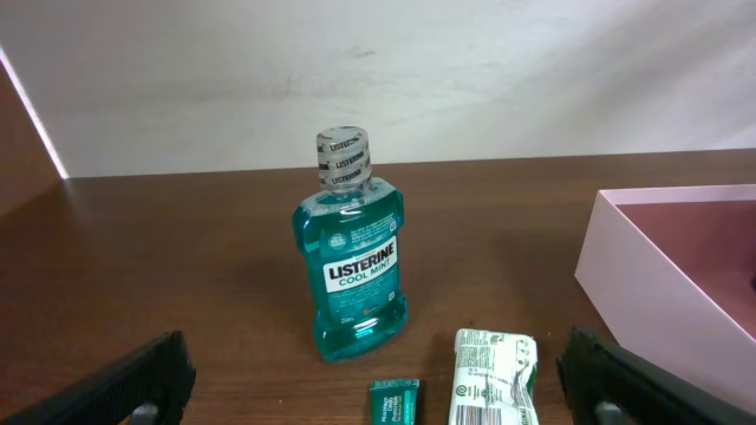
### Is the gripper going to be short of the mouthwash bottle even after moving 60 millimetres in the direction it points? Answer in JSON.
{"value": true}

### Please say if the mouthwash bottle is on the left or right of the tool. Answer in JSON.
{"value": "left"}

